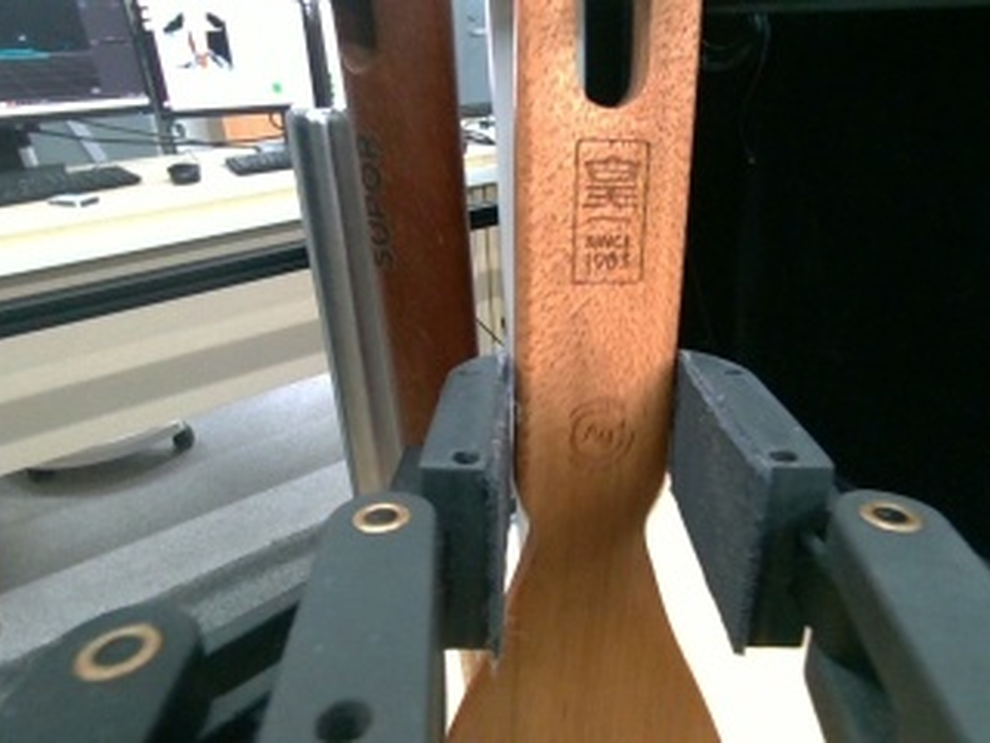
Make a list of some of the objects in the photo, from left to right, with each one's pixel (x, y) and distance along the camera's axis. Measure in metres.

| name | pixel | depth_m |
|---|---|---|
| computer mouse | [187, 171] | 1.324 |
| computer monitor | [205, 57] | 1.408 |
| black keyboard | [267, 162] | 1.416 |

